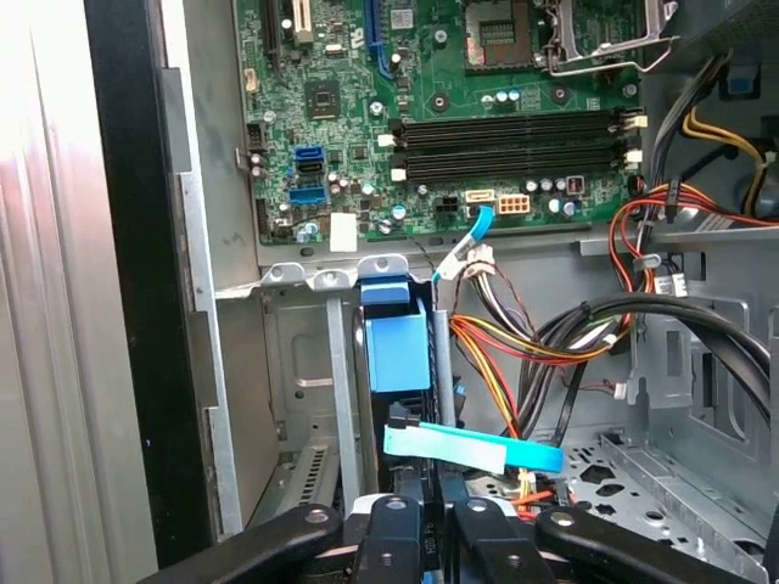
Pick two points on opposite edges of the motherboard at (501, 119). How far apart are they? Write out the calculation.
Actual size ~ 23.8 cm
Opposite edges: (246, 122), (644, 118)
Apparent size = sqrt((644 - 246)**2 + (122 - 118)**2) = 398 px
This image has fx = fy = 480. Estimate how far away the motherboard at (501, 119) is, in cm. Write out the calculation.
Distance = focal length * actual size / apparent size = 480 * 23.8 / 398 = 28.7 cm
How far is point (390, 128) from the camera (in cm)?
29.2
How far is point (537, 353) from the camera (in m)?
0.257
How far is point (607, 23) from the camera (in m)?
0.292
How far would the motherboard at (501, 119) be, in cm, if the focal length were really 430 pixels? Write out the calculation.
Distance = focal length * actual size / apparent size = 430 * 23.8 / 398 = 25.7 cm
